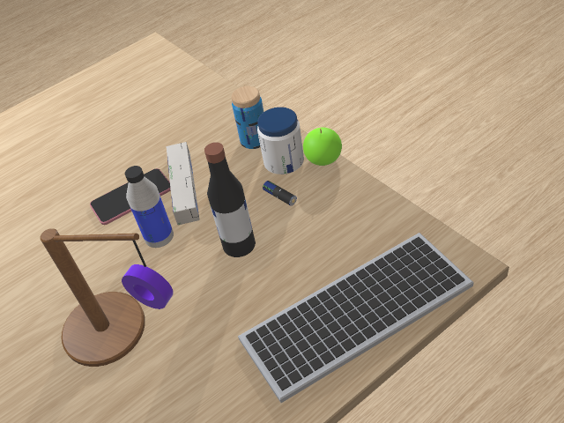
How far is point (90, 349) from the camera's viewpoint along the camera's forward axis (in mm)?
1011

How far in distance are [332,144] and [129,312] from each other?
0.49m

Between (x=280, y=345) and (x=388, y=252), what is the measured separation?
0.25m

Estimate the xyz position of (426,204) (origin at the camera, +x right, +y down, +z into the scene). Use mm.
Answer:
(462, -24, 2055)

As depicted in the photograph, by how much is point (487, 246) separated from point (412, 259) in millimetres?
944

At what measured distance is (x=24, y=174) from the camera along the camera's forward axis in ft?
4.45

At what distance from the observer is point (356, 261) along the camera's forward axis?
1.09 m

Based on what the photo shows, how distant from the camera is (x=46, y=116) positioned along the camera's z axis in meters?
1.49

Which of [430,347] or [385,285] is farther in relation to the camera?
[430,347]

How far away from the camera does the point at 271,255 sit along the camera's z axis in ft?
3.67

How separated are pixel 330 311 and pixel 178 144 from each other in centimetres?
50.9

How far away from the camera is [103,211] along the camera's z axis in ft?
4.05

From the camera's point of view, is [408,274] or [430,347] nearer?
[408,274]

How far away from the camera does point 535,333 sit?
1701 millimetres

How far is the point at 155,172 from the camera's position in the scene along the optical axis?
1.29m

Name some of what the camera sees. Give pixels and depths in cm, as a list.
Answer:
- battery (279, 193): 119.4 cm
- bottle (148, 209): 109.1 cm
- jar (280, 140): 118.5 cm

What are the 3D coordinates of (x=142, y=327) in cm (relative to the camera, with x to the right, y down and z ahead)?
(-22.9, 19.0, 103.2)

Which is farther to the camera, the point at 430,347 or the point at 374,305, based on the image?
the point at 430,347
